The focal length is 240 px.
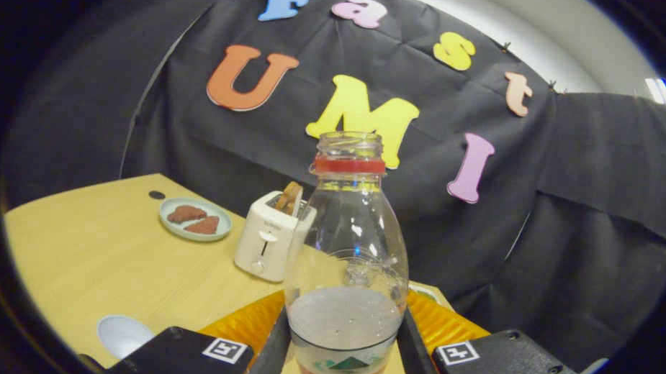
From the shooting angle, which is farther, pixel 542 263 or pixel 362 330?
pixel 542 263

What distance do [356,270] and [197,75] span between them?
1.004 m

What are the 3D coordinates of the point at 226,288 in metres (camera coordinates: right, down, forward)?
(-0.204, 0.215, 0.373)

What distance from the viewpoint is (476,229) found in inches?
32.27

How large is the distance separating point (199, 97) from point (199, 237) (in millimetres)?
615

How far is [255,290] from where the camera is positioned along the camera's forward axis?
40.6 centimetres

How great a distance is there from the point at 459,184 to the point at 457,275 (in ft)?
1.472

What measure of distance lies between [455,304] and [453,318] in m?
1.083

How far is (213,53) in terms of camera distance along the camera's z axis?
713mm

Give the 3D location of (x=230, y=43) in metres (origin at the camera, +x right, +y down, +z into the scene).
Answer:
(-0.420, -0.672, 0.714)

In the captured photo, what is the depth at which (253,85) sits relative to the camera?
74.1 cm

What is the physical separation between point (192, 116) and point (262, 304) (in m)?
0.883

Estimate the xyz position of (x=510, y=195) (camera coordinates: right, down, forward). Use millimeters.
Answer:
(767, 31, 812)

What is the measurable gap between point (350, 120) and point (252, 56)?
19.03 inches

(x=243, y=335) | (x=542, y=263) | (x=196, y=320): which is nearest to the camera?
(x=243, y=335)

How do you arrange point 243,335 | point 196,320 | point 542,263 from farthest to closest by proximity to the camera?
point 542,263
point 196,320
point 243,335

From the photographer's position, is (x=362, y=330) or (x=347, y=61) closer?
(x=362, y=330)

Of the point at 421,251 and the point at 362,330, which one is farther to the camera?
the point at 421,251

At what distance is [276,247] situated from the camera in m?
0.429

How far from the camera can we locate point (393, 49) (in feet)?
2.460

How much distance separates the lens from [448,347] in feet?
0.193

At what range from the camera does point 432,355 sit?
6.0 centimetres

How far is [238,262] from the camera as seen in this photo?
0.447 metres
